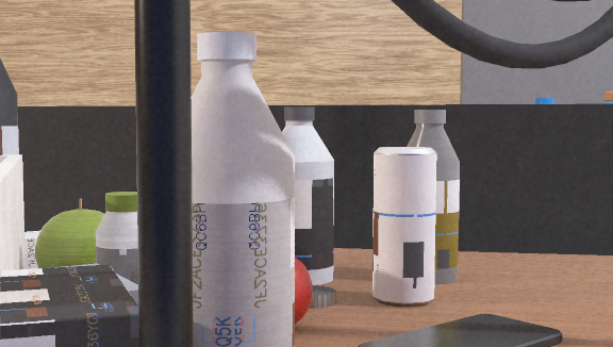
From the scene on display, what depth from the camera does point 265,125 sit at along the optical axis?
15.68 inches

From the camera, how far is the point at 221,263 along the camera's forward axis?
1.261ft

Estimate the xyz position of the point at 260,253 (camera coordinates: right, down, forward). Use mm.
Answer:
(-22, 39, 389)

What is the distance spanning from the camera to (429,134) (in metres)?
0.788

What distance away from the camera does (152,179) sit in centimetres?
29.2

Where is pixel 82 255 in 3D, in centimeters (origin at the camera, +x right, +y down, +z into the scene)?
(-19.2, 7.1, 68.5)

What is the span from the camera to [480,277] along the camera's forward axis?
0.823 metres

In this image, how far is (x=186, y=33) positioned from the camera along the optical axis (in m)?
0.294

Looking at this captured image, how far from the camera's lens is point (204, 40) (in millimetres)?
399

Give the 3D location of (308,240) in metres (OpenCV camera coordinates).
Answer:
(0.001, 0.063, 0.770)

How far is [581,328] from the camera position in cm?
63.3

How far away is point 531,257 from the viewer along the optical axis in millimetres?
940
